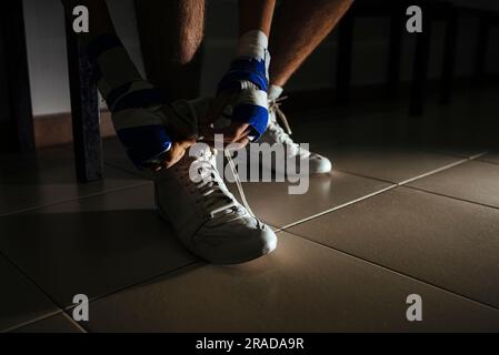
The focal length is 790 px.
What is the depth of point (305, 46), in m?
1.542
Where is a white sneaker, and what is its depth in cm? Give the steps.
Location: (210, 213)
Endpoints: (166, 170), (255, 257)
Size in the image = √((255 - 166)² + (257 - 170)²) = 124 px
True size ≈ 19.0 cm
Distance from the camera = focal length × true size / size in the image = 790 × 19.0 / 124 = 121.0 cm
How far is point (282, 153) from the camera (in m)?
1.619
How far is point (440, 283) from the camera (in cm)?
110.1
